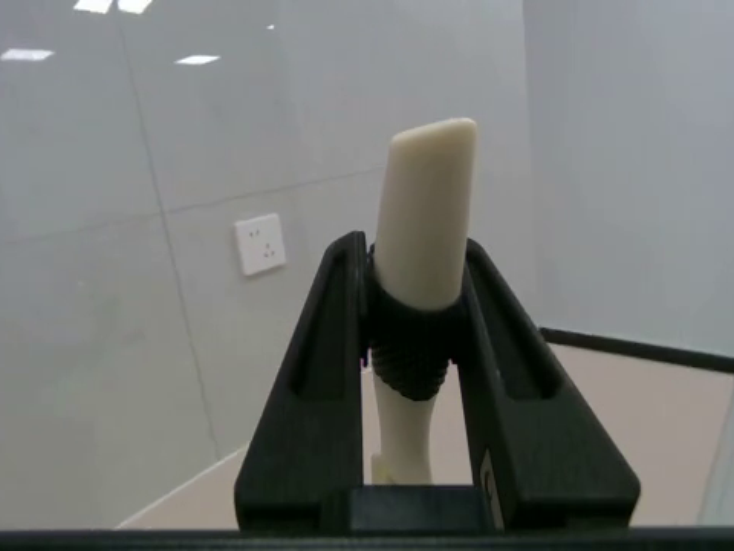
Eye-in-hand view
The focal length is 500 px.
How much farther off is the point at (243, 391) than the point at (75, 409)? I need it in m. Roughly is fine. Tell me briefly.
Roughly 0.15 m farther from the camera.
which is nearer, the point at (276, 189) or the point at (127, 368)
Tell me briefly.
It looks like the point at (127, 368) is nearer.
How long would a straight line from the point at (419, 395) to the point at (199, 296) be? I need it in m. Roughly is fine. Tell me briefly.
They're about 0.51 m apart.
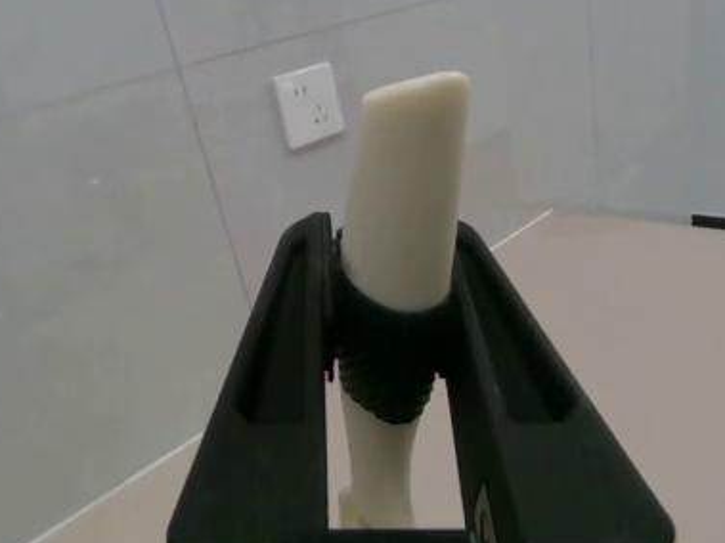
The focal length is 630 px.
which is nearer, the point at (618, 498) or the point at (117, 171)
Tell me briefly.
It looks like the point at (618, 498) is nearer.
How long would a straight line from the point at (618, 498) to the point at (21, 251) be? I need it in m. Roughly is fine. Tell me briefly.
They're about 0.46 m apart.
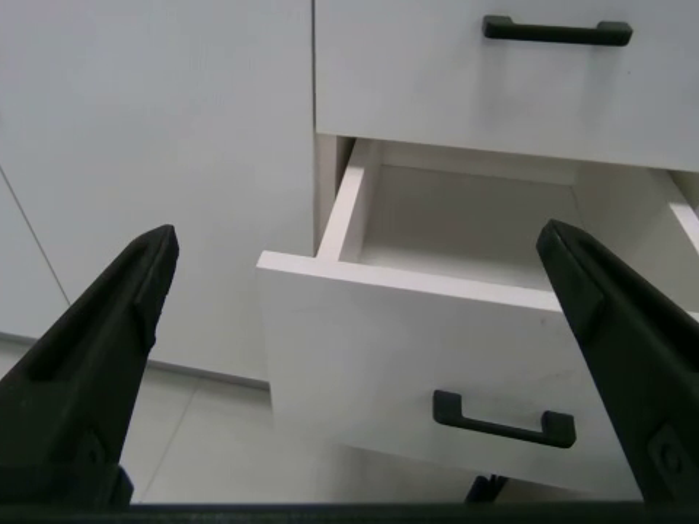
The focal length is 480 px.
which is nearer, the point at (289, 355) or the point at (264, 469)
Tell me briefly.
It looks like the point at (289, 355) is nearer.
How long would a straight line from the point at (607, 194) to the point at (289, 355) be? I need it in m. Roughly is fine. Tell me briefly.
They're about 0.44 m apart.
